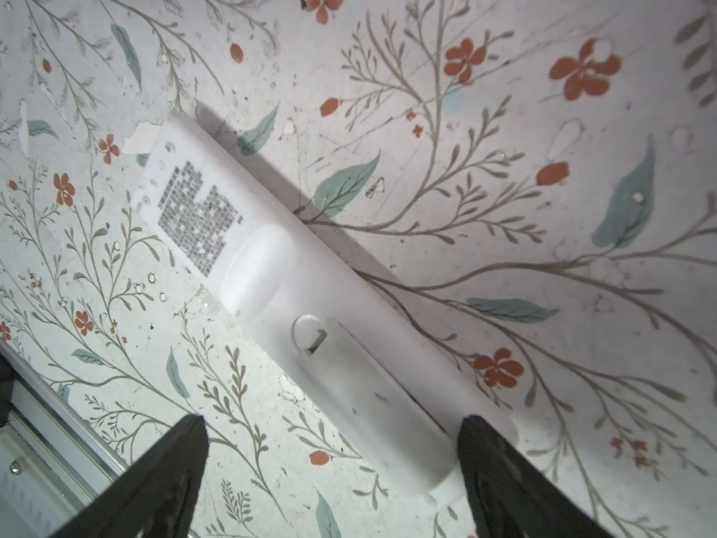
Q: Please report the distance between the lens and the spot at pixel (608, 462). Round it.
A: About 0.11 m.
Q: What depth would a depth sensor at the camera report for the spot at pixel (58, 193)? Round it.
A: About 0.17 m.
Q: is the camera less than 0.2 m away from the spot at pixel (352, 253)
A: Yes.
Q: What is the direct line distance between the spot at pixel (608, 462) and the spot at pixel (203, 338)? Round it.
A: About 0.18 m.
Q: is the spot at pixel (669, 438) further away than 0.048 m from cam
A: Yes.
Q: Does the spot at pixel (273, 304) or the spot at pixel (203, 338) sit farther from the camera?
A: The spot at pixel (203, 338).
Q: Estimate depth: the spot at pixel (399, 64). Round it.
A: About 0.11 m.
